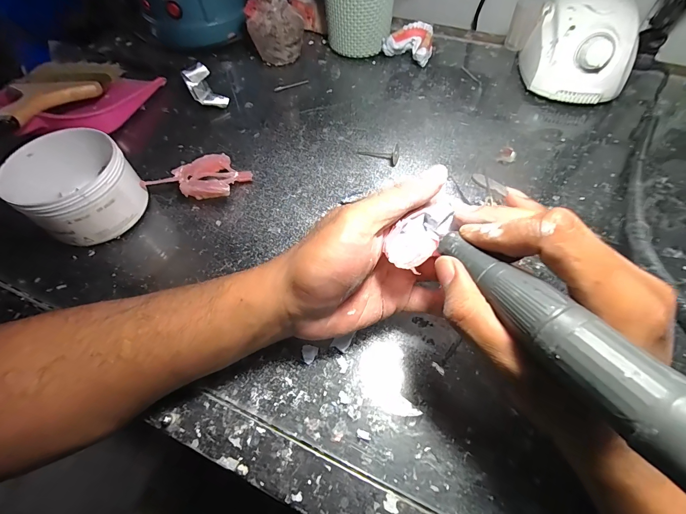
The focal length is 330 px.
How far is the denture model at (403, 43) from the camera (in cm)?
45.4
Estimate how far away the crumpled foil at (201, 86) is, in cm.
41.5
